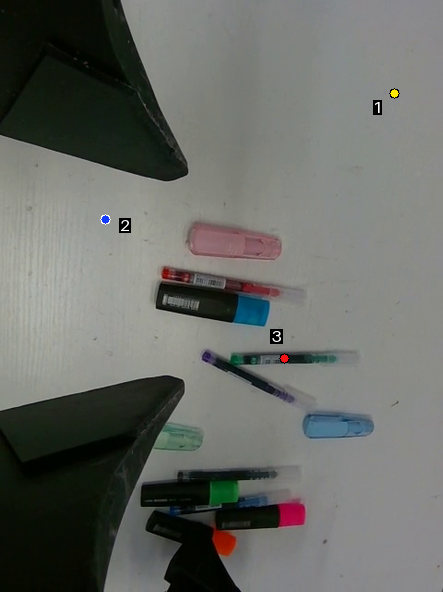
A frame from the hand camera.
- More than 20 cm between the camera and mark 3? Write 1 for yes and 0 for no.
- 1
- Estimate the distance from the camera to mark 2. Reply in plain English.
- In camera coordinates, mark 2 has a depth of 30.6 cm.
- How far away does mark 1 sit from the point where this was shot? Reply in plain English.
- Mark 1 appears at a camera distance of 32.5 cm.
